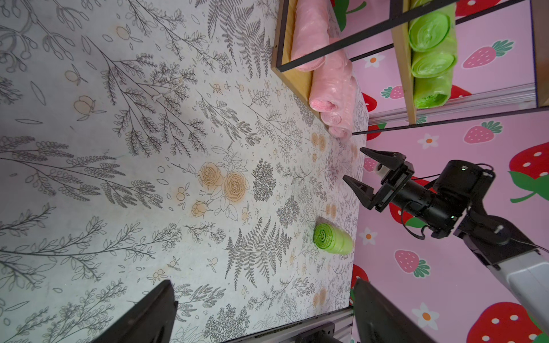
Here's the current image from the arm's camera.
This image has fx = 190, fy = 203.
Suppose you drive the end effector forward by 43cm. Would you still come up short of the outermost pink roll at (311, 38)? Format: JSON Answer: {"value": false}
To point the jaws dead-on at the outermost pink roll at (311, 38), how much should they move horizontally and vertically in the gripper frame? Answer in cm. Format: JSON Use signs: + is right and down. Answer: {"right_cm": 7.0, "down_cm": -13.5}
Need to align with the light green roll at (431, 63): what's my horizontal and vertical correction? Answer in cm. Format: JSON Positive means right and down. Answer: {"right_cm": 23.8, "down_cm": -10.1}
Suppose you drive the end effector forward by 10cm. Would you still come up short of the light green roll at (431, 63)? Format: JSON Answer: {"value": true}
